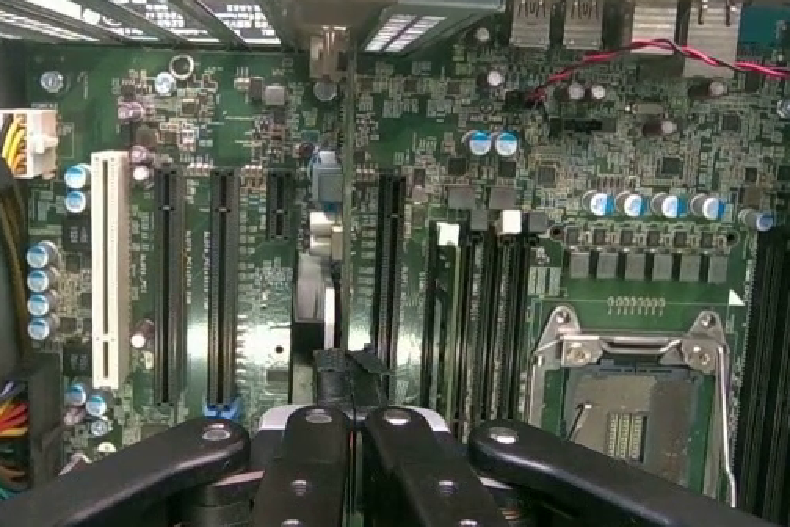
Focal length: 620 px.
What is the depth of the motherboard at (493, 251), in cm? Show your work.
Actual size ≈ 27.4 cm
Edges: (30, 220), (755, 269)
Size in the image = √((755 − 30)² + (269 − 220)²) = 727 px
Depth = focal length × actual size / size in the image = 620 × 27.4 / 727 = 23.4 cm
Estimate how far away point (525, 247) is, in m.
0.23
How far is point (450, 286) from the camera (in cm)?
23.1
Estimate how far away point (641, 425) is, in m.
0.24
